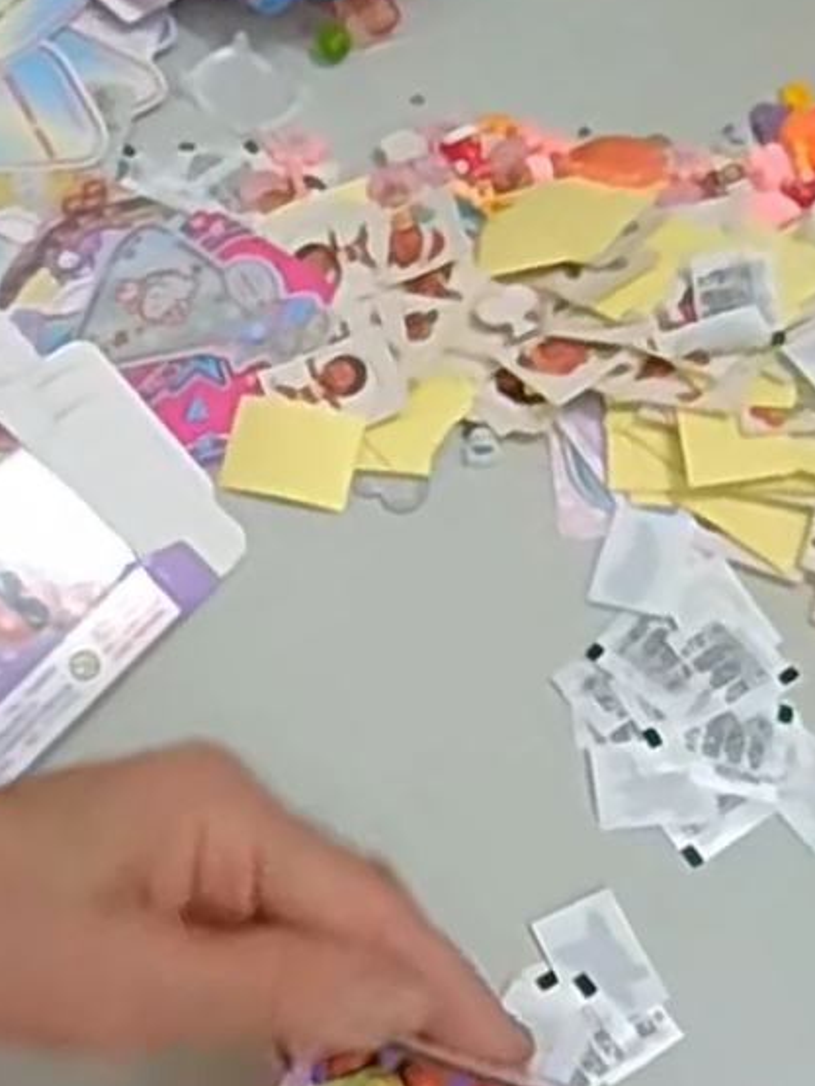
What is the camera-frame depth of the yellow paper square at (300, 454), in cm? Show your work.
Edge pixels: (228, 437), (357, 465)
Actual size across the view ≈ 4.0 cm
Size in the image = √((357 − 228)² + (465 − 437)²) = 132 px
Focal length ≈ 1500 px
Distance = focal length × actual size ÷ size in the image = 1500 × 4.0 ÷ 132 = 45.5 cm
